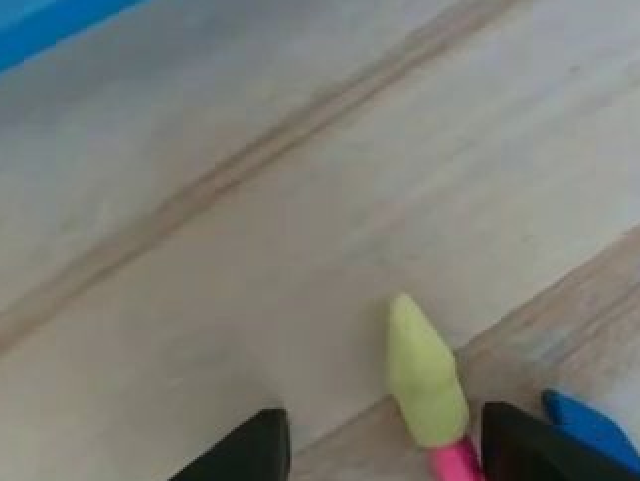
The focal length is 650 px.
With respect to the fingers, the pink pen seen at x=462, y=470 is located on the right.
